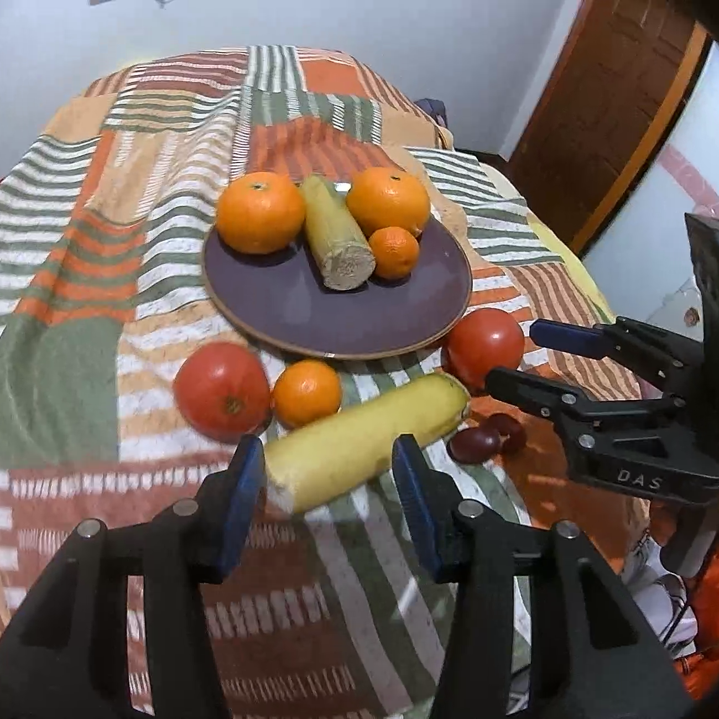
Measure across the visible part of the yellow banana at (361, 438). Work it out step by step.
Physical size ~ 3.4 cm
Endpoints: (348, 407), (377, 477)
Size in the image = sqrt((377 - 348)**2 + (477 - 407)**2) = 76 px
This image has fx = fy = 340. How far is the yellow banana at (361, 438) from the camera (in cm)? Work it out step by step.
Distance = focal length * physical size / size in the image = 340 * 3.4 / 76 = 15.2 cm
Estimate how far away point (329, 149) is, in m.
0.341
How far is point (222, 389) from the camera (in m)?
0.137
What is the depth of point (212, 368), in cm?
13.9
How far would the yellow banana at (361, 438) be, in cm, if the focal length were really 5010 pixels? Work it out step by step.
Distance = focal length * physical size / size in the image = 5010 * 3.4 / 76 = 224.1 cm
